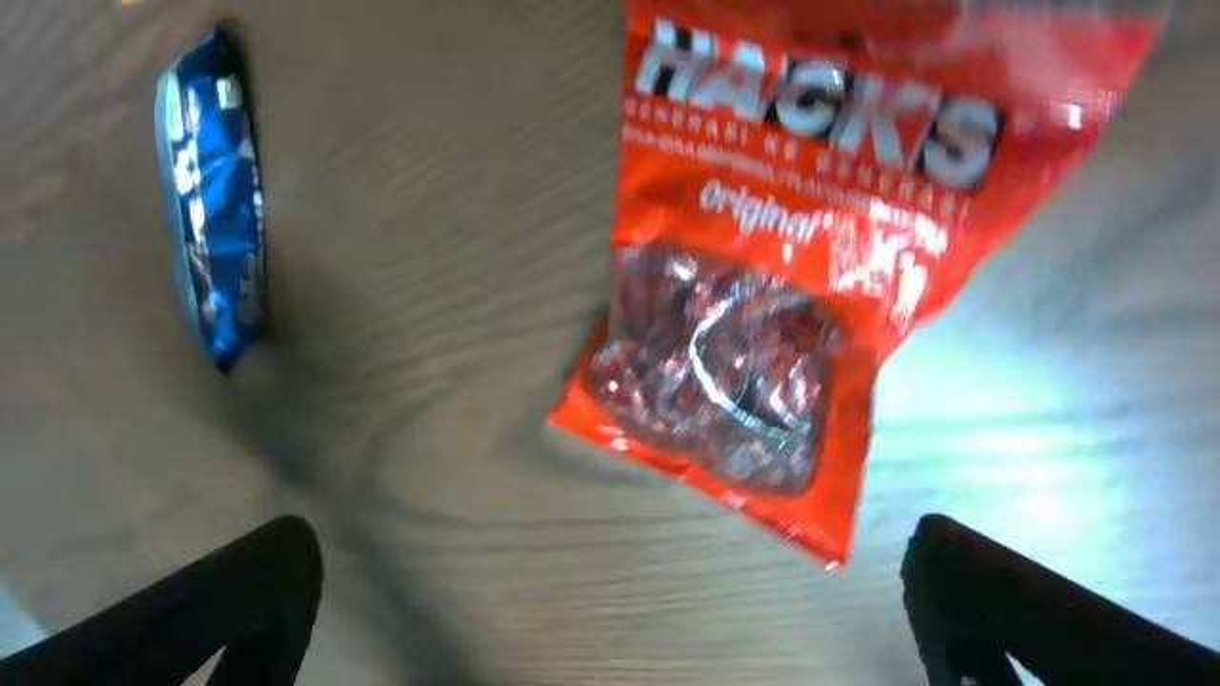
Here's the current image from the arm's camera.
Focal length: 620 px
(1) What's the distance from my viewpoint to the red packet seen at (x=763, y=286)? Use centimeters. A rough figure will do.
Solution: 17 centimeters
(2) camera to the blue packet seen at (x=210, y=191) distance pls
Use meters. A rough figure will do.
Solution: 0.26 meters
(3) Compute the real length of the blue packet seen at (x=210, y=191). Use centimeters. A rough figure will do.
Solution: 14 centimeters
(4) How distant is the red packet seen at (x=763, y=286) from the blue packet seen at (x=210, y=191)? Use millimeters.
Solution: 230 millimeters
